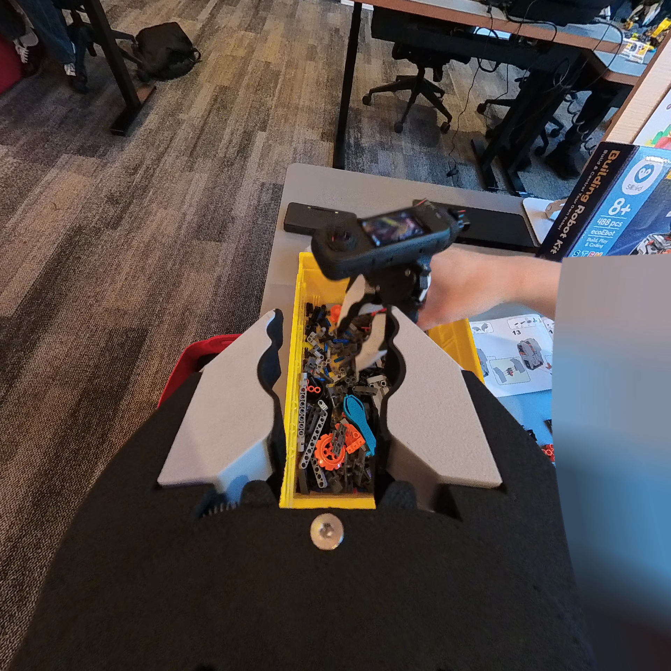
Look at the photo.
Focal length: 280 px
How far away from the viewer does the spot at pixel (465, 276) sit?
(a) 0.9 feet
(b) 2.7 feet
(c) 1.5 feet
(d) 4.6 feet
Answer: a
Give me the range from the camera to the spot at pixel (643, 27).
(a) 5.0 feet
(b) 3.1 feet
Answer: a
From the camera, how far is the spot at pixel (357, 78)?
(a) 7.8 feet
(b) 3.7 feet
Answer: a
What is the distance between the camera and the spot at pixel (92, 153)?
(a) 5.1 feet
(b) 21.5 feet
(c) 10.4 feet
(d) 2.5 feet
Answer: a
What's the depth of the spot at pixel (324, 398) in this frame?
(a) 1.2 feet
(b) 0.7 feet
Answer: a
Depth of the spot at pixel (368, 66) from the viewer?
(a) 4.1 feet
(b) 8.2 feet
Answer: b
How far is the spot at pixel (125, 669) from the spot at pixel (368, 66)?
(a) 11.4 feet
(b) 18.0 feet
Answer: a
